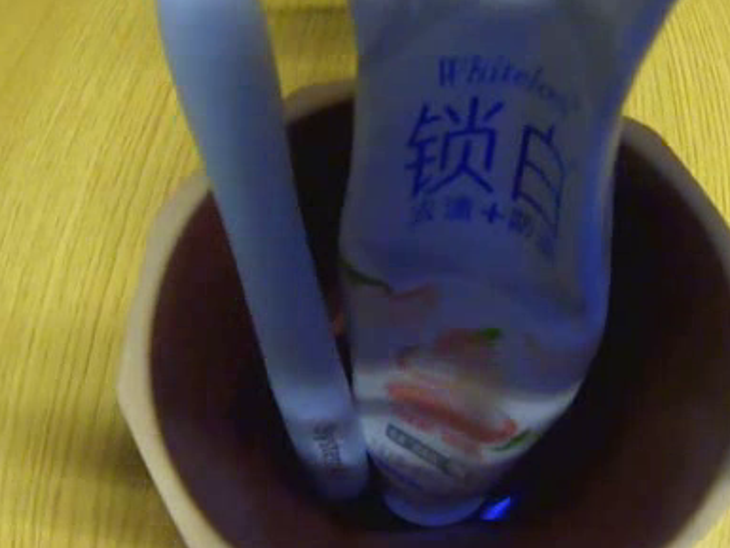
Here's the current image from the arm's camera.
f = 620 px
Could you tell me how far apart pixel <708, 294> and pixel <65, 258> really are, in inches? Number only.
7.0
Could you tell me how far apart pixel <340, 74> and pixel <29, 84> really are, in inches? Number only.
5.0
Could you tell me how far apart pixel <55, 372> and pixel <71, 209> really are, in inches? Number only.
2.4
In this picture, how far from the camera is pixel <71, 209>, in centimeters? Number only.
18.6
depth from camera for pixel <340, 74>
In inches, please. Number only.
7.8
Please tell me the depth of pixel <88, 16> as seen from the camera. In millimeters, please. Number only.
221
